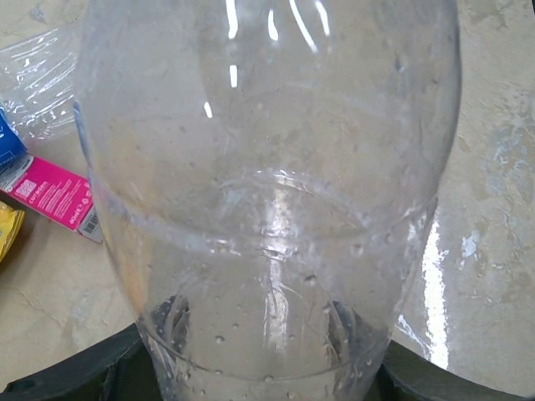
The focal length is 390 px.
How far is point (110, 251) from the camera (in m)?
0.29
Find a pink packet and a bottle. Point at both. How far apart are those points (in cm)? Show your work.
Pink packet: pixel (58, 193), depth ≈ 27.6 cm
Bottle: pixel (12, 105), depth ≈ 27.6 cm
Gap across the image ≈ 7.2 cm
Depth gap = 27.6 − 27.6 = 0.0 cm
Straight-line distance = √(gap across the image² + depth gap²) = √(7.2² + 0.0²) = 7.2 cm
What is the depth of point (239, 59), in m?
0.31
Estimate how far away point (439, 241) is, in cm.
26.5
